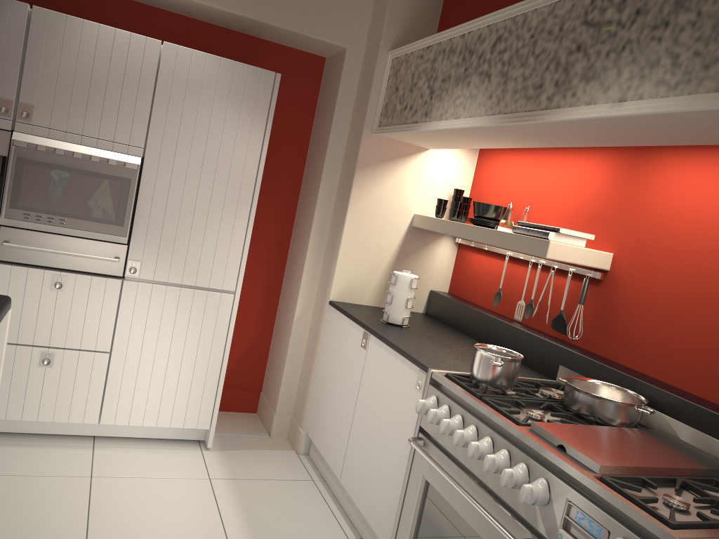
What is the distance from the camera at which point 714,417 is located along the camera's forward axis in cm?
218

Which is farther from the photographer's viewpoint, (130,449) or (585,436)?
(130,449)

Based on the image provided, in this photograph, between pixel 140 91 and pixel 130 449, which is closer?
pixel 140 91

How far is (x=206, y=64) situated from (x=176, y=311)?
138cm

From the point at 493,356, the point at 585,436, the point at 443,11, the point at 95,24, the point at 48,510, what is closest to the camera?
the point at 585,436

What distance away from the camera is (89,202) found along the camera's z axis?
129 inches

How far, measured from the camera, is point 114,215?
3320 millimetres

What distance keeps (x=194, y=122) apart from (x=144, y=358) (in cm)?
135

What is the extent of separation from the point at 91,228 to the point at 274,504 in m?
1.75

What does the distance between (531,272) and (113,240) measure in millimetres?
2279

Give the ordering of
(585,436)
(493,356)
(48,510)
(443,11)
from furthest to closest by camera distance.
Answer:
1. (443,11)
2. (48,510)
3. (493,356)
4. (585,436)

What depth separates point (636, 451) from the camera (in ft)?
6.56

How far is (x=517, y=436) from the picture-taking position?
207 centimetres

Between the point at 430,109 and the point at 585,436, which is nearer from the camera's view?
the point at 585,436

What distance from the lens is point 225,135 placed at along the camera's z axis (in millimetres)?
3482

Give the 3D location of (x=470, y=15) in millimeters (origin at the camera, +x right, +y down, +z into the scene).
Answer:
(624, -1416, 3514)

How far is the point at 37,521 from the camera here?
2.72 m

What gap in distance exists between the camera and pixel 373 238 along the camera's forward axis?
3.94 m

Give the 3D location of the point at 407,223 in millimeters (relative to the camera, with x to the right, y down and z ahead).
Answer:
(310, -273, 4014)

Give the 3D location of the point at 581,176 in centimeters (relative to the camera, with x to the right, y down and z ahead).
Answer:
(113, -46, 318)

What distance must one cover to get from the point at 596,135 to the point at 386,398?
1516mm

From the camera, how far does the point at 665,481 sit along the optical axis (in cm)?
187

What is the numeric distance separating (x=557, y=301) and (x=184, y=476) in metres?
2.20
